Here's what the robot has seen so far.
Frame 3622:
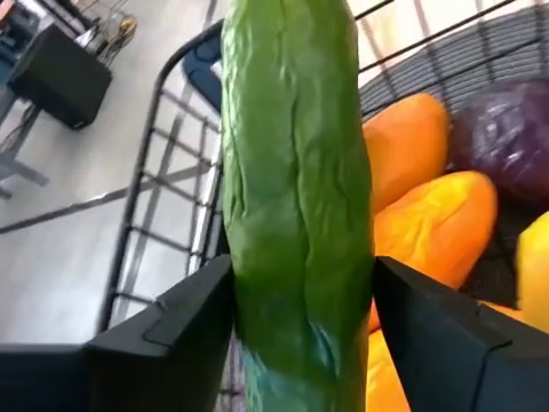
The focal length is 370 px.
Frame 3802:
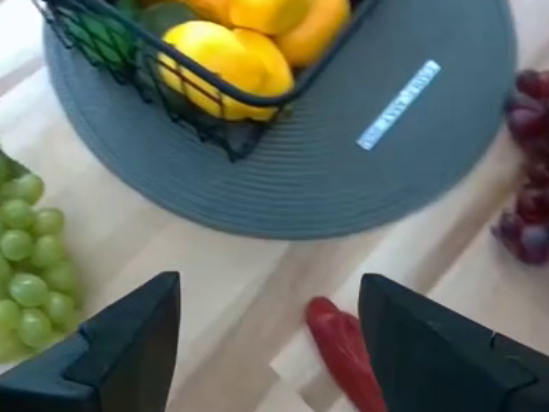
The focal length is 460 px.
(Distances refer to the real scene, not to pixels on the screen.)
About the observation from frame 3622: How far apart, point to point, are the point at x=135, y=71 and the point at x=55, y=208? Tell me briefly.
They're about 1.17 m apart.

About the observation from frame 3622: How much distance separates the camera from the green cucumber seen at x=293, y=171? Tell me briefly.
Depth: 0.08 m.

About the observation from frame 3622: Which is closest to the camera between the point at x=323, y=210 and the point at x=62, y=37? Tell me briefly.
It's the point at x=323, y=210.

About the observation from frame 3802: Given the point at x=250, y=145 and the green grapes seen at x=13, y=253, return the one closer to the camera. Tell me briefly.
Closer: the green grapes seen at x=13, y=253

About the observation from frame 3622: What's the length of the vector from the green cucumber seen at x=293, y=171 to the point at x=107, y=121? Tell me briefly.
Just about 2.86 m.

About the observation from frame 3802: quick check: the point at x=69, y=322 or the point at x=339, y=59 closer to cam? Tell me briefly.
The point at x=69, y=322 is in front.

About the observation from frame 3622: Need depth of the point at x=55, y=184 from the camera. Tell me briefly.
Roughly 2.57 m.

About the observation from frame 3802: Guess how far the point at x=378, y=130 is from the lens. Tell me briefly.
Somewhere near 0.34 m.

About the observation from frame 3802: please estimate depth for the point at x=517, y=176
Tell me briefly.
Around 0.34 m.

